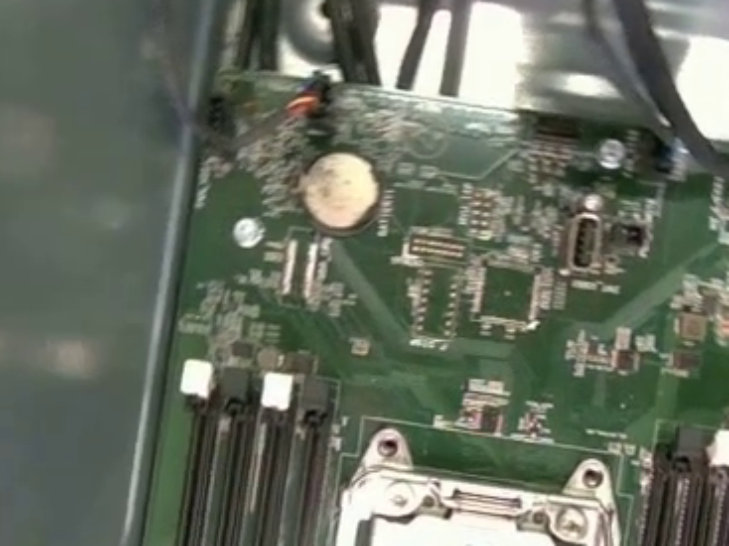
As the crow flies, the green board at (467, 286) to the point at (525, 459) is 4.9 cm.
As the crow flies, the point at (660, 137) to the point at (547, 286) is 5.1 cm.
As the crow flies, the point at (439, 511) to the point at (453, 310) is 5.4 cm.
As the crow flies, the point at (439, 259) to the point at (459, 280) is 0.8 cm.
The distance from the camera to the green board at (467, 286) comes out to 21.3 cm.
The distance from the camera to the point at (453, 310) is 21.3 cm.
